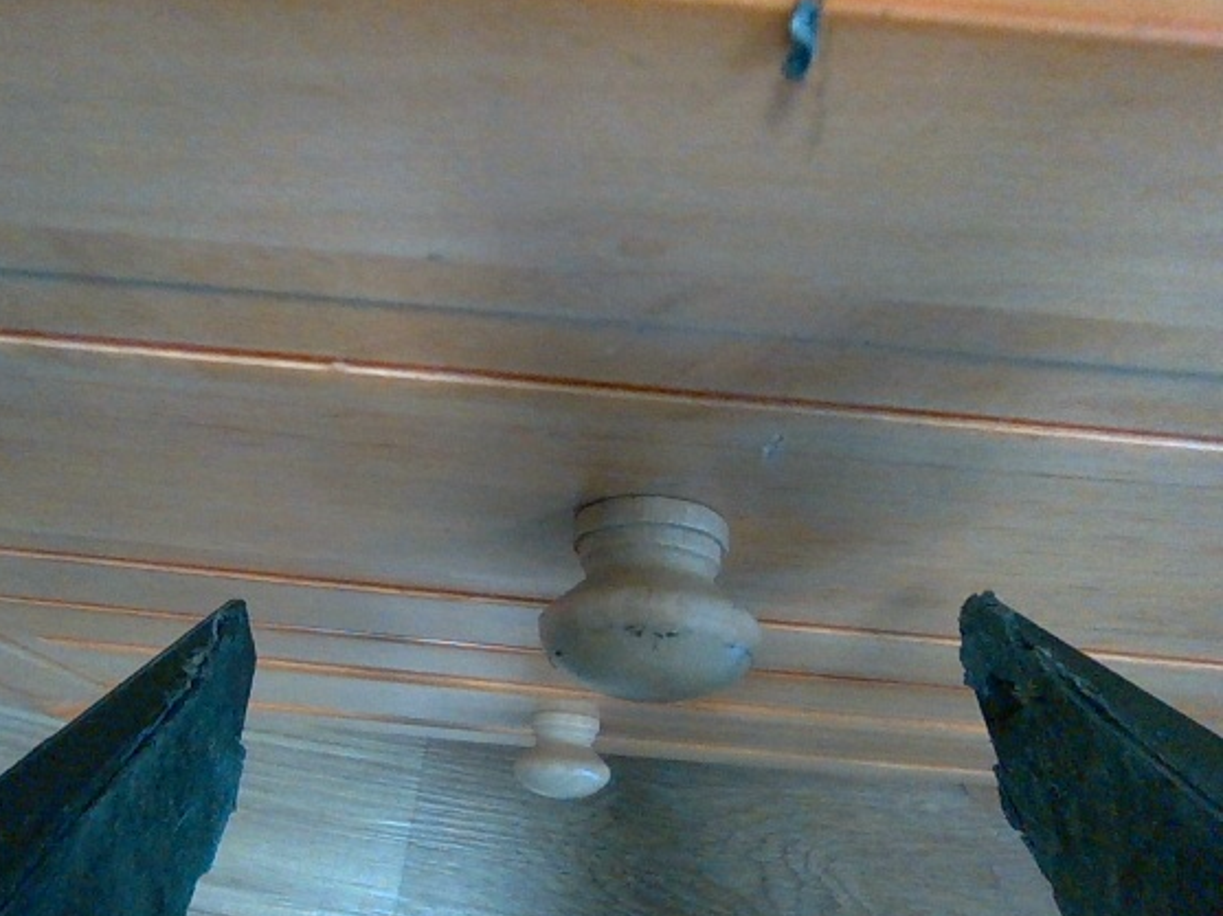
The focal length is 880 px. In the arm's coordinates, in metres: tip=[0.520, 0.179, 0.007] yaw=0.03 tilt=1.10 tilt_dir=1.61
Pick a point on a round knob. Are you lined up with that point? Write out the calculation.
Round knob: at (560, 767)
Where the gripper would land if it went straight down: (590, 623)
Error right in the picture: about 0.002 m
Error up in the picture: about 0.015 m, after correcting for the viewing angle (in raw pixels, the point is below the landing spot)
Picture right, in the arm's axes = (cos(yaw), sin(yaw)) = (cos(0.03), sin(0.03)) = (1.000, 0.030)
Picture up, in the arm's axes = (-sin(yaw), cos(yaw)) = (-0.030, 1.000)
Move = error right * picture right + error up * picture up = 0.002 * (1.000, 0.030) + 0.015 * (-0.030, 1.000) = (0.002, 0.015) m
New position = tip + move = (0.520, 0.179) + (0.002, 0.015) = (0.522, 0.194) m
Length of the move = sqrt(0.002^2 + 0.015^2) = 0.015 m
Lined up (within 0.02 m)? 0.015 < 0.02, so yes
